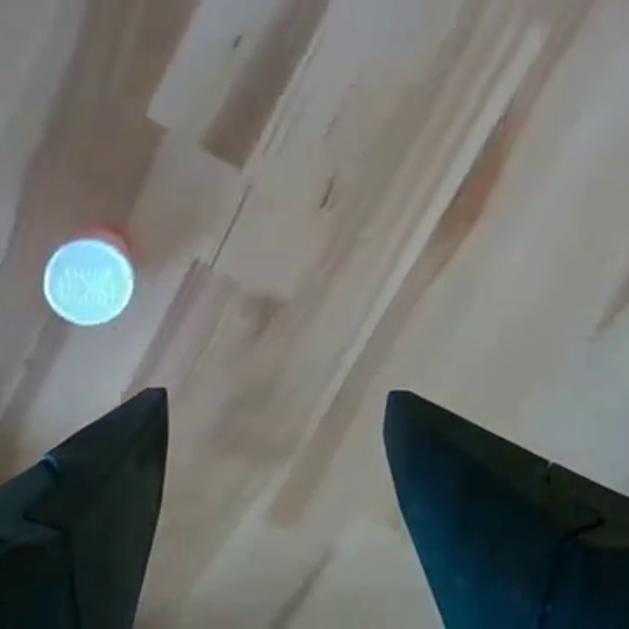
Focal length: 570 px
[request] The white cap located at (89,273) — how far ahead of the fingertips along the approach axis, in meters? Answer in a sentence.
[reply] The along-axis distance from the fingertips to the white cap located at (89,273) works out to 0.071 m.
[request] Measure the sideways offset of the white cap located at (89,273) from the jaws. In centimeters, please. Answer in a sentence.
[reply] The horizontal offset in the image from the tool tip to the white cap located at (89,273) is 5.5 cm left.
